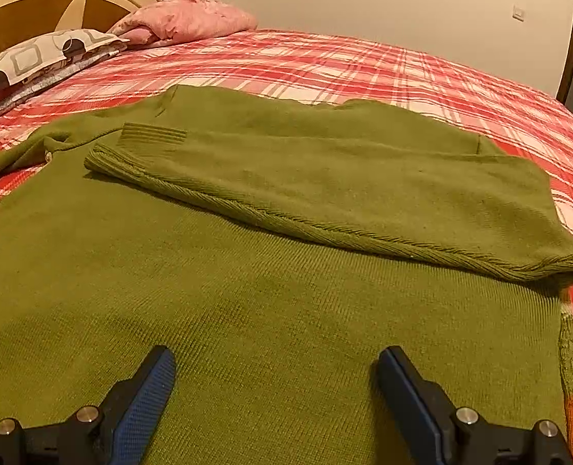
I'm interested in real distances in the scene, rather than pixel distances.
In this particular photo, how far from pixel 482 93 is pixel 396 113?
0.447m

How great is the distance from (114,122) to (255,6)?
1641mm

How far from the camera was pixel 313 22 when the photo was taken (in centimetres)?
145.2

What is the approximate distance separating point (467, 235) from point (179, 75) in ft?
1.560

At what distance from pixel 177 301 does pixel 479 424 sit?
0.121 m

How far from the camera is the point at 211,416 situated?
0.091 meters

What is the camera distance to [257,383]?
0.333 feet

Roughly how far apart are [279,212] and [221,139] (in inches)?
4.23

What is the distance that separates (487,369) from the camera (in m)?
0.101

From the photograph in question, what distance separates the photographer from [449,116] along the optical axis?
1.139ft

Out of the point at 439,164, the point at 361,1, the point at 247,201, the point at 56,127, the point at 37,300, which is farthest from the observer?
the point at 361,1

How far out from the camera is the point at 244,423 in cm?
9.0

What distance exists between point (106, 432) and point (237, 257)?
0.102 meters

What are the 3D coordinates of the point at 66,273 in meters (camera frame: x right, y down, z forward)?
(-0.115, 0.019, 0.135)

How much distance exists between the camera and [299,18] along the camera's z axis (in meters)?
1.450

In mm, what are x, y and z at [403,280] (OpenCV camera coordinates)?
(55, 22, 140)

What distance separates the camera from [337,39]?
951mm

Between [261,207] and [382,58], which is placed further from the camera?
[382,58]

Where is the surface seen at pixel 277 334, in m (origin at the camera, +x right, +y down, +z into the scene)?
(-0.003, 0.039, 0.117)

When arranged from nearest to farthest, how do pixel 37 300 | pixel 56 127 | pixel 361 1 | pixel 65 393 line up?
pixel 65 393 < pixel 37 300 < pixel 56 127 < pixel 361 1

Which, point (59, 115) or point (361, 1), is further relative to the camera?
point (361, 1)

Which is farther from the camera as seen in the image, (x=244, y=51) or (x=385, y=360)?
(x=244, y=51)

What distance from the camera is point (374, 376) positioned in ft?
0.342
